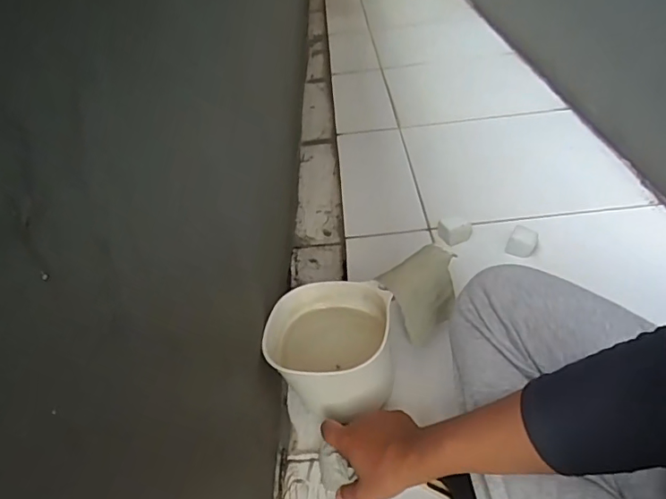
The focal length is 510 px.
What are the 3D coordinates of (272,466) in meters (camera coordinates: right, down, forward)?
(-0.068, 0.245, 0.570)

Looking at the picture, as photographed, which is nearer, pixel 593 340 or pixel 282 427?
pixel 593 340

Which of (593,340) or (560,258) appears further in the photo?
(560,258)

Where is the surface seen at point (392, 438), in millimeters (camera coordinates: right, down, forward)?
(54, 173, 461)

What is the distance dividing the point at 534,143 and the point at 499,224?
411 mm

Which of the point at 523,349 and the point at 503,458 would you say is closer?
the point at 503,458

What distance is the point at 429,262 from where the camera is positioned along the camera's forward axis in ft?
2.03

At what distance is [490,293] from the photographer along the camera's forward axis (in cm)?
49.8

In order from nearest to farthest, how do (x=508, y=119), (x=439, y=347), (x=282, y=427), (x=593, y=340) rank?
(x=593, y=340)
(x=282, y=427)
(x=439, y=347)
(x=508, y=119)

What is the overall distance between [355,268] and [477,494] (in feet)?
1.65

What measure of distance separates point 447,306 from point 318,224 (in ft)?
1.16

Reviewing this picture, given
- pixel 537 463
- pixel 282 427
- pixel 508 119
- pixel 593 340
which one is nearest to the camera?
pixel 537 463

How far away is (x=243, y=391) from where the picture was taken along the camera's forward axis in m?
0.56

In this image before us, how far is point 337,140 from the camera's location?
1150 mm

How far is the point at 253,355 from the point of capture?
57.9 centimetres

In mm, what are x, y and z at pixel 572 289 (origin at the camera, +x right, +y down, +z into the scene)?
(232, 39, 489)

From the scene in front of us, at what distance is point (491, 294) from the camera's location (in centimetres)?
49.5

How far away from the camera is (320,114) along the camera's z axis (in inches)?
50.06

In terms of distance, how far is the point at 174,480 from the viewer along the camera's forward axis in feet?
1.66

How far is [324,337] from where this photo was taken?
25.55 inches

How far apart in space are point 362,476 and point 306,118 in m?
0.98

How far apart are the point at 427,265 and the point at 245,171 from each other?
22.74 inches

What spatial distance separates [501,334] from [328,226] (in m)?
0.50
